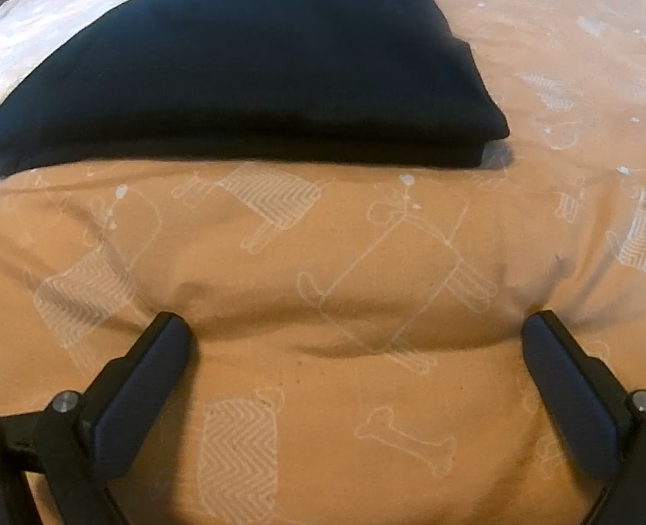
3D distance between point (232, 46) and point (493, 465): 199 millimetres
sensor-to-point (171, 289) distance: 121 millimetres
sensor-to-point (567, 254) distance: 120 millimetres
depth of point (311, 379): 111 millimetres
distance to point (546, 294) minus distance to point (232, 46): -49 millimetres
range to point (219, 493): 95 millimetres
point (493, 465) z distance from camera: 92 millimetres
